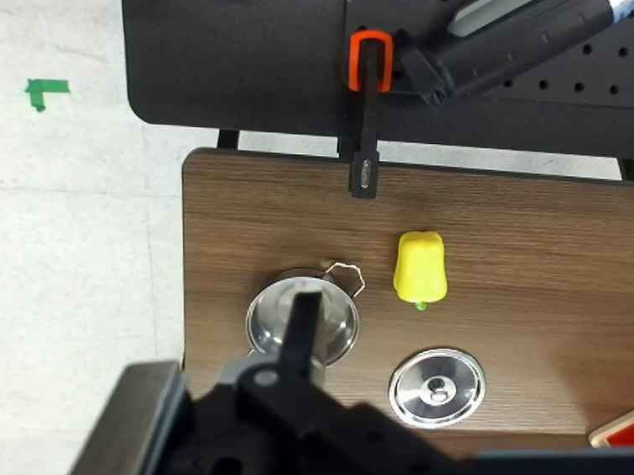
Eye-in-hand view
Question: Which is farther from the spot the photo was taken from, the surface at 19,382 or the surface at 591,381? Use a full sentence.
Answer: Of the surface at 19,382 and the surface at 591,381, the more distant from the viewpoint is the surface at 19,382.

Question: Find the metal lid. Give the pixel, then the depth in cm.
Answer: 437,388, 64.5 cm

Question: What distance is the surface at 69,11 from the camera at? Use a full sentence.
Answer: The surface at 69,11 sits 122.4 cm from the camera.

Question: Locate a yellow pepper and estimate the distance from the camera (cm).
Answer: 421,269, 54.5 cm

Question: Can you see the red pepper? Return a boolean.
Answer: false

